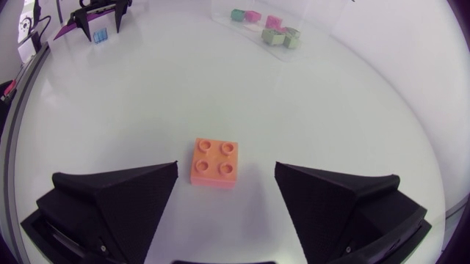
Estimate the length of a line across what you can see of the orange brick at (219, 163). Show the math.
Physical size ≈ 3.2 cm
Edges: (191, 160), (237, 166)
Apparent size = √((237 - 191)² + (166 - 160)²) = 46 px
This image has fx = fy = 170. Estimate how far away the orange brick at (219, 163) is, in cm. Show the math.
Depth = focal length × physical size / apparent size = 170 × 3.2 / 46 = 11.8 cm
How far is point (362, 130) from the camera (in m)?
0.183
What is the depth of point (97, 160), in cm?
11.4
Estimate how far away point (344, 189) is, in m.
0.044
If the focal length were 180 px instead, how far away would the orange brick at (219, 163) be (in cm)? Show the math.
Depth = focal length × physical size / apparent size = 180 × 3.2 / 46 = 12.5 cm
